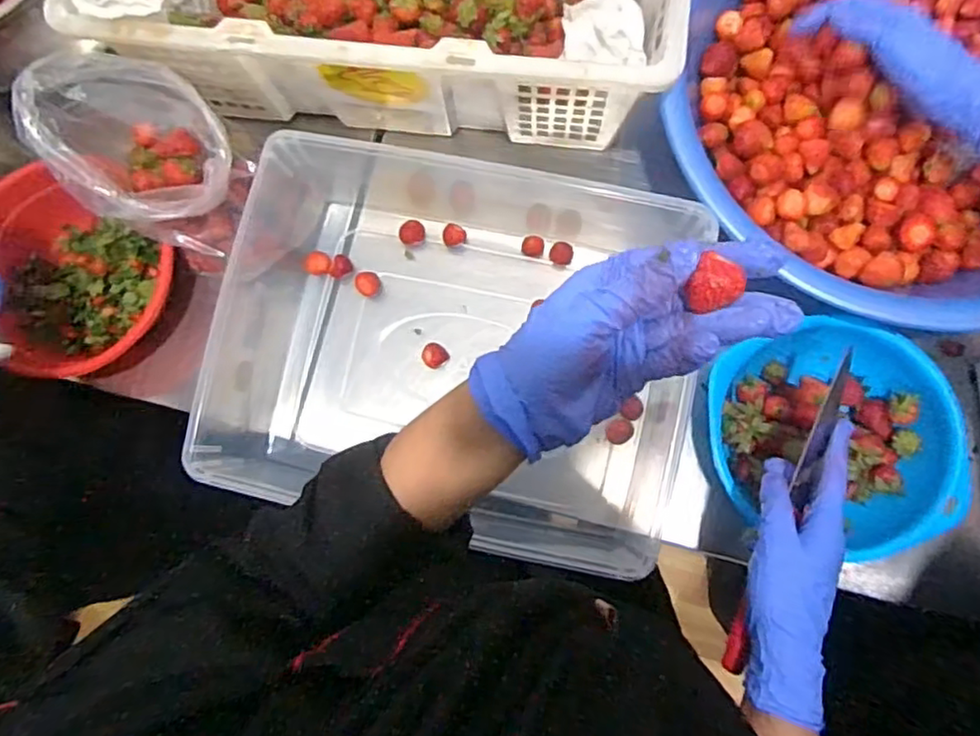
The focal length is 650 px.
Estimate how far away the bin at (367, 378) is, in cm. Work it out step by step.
Endpoints: (218, 291), (692, 399)
Real span ≈ 41.5 cm
Span in pixels = √((692 - 218)² + (399 - 291)²) = 486 px
Distance = focal length · real span / span in pixels = 650 · 41.5 / 486 = 55.5 cm
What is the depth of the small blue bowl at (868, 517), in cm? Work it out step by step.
Endpoints: (708, 438), (968, 438)
Real span ≈ 21.6 cm
Span in pixels = 968 - 708 = 260 px
Distance = focal length · real span / span in pixels = 650 · 21.6 / 260 = 54.0 cm
